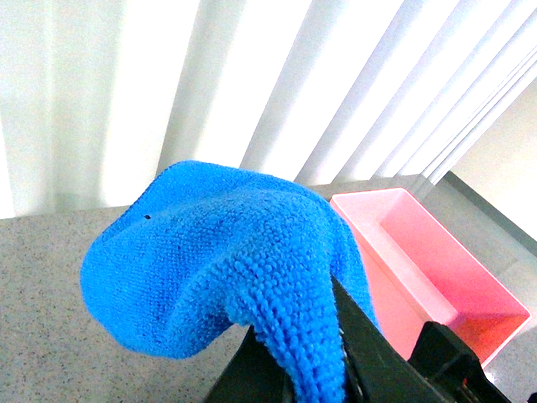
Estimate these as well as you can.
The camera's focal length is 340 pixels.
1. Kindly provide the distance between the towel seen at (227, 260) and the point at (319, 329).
I get 1.0 in.
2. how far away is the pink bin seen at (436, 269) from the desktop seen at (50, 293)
It's about 26.8 in.
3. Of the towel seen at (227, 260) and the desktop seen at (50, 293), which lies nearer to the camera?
I'd say the towel.
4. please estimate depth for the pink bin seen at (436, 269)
The pink bin seen at (436, 269) sits about 27.5 in away.
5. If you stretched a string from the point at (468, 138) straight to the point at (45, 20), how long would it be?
roughly 42.5 in
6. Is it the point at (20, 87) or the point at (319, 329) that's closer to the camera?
The point at (319, 329) is closer to the camera.
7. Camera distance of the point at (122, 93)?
Approximately 16.6 in.
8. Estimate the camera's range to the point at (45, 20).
The camera is 13.5 in from the point at (45, 20).
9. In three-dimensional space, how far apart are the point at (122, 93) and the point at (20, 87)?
4.2 in
